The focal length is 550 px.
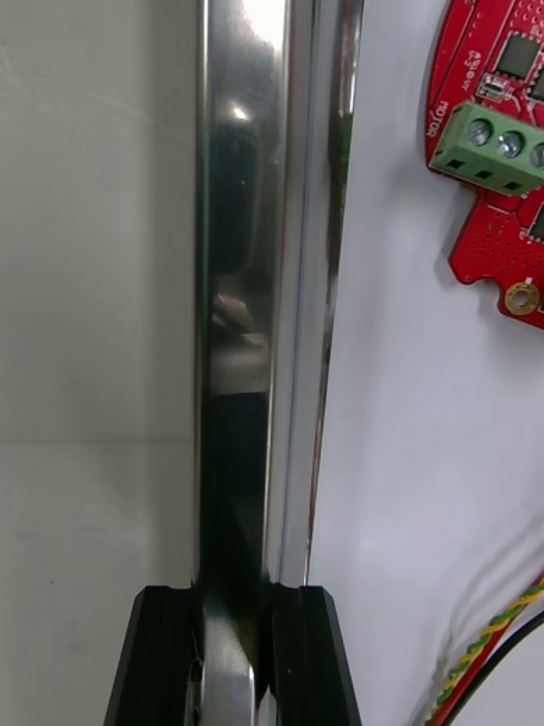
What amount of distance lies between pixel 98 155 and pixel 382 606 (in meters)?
0.11

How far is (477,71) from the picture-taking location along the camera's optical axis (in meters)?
0.09

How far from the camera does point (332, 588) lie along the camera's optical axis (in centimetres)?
12.8

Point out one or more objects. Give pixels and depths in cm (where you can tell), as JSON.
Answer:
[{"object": "round red circuit board", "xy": [527, 98], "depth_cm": 9.3}, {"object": "metal tray", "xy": [250, 237]}]

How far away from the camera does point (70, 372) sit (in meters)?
0.11

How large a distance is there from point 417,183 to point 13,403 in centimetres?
8.8

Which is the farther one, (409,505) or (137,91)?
(409,505)

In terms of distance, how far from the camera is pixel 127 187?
0.10 m

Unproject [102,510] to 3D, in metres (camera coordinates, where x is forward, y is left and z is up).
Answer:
(0.118, 0.036, -0.032)

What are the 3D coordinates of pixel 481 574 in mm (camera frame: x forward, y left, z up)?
(130, -48, -48)

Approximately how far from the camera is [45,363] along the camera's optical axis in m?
0.10

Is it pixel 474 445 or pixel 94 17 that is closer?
pixel 94 17

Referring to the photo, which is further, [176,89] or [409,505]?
[409,505]

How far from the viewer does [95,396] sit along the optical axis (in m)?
0.11

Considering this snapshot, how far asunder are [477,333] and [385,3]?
0.06 m

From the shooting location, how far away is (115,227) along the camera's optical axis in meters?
0.10

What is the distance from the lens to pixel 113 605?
12.6cm

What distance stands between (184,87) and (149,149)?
0.48 inches
